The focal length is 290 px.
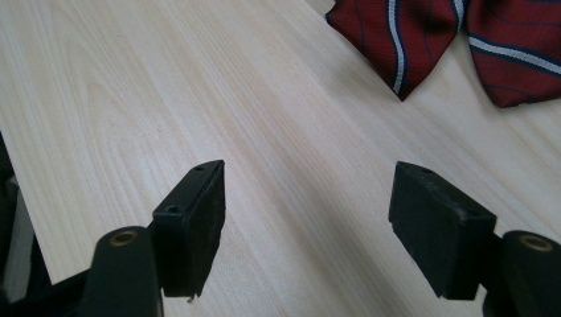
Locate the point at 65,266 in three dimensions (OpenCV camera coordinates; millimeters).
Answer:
(-122, 62, 163)

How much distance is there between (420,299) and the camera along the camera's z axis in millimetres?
131

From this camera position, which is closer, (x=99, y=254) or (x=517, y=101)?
(x=99, y=254)

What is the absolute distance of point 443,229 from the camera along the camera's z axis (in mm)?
71

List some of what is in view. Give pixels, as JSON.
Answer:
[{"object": "red striped bow tie", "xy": [429, 37]}]

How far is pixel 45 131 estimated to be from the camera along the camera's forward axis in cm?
18.9

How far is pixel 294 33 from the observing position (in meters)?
0.176

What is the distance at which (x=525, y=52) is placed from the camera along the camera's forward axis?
0.458 ft

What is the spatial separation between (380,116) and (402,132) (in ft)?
0.047

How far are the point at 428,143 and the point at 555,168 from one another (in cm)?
5.7

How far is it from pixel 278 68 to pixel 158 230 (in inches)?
5.08

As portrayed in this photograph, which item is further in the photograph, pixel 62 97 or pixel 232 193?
pixel 62 97

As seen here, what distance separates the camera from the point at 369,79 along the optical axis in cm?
16.1

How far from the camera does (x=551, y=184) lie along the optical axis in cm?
13.4

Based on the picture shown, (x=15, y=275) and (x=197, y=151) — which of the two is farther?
(x=15, y=275)

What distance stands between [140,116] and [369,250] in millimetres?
154

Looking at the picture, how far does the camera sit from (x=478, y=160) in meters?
0.142

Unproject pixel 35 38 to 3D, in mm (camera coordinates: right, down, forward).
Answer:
(-181, -88, 211)
